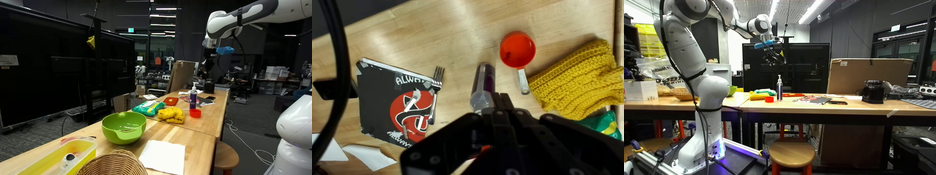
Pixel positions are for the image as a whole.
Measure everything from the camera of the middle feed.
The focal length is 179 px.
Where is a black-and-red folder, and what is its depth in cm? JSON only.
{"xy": [377, 97], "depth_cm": 53.3}
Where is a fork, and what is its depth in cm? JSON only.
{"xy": [437, 90], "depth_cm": 48.1}
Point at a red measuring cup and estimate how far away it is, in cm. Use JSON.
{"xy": [518, 50], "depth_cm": 40.3}
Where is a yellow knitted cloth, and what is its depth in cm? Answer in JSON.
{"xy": [580, 80], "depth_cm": 37.4}
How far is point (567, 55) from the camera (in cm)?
39.5
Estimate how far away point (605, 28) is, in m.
0.36
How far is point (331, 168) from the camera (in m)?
0.80
